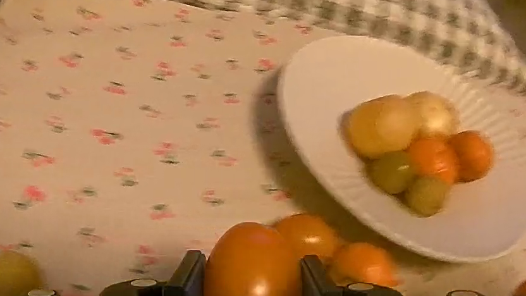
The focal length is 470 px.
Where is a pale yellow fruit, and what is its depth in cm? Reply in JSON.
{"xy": [379, 126], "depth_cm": 30.3}
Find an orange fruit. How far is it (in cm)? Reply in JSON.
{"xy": [309, 235], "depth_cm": 25.3}
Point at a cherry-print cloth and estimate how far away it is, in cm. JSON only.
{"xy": [98, 138], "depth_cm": 28.8}
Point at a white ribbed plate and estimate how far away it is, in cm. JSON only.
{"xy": [337, 72], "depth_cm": 35.2}
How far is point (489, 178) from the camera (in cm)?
33.0
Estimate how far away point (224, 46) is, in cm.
37.4
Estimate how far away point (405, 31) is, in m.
0.453
